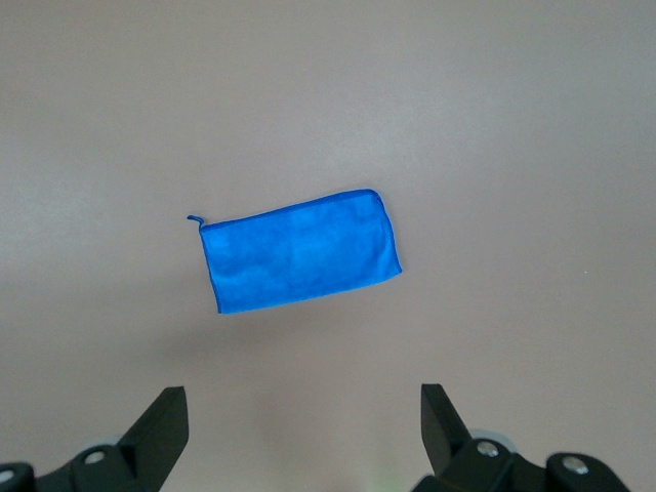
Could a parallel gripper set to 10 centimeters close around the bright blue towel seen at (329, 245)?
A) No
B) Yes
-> A
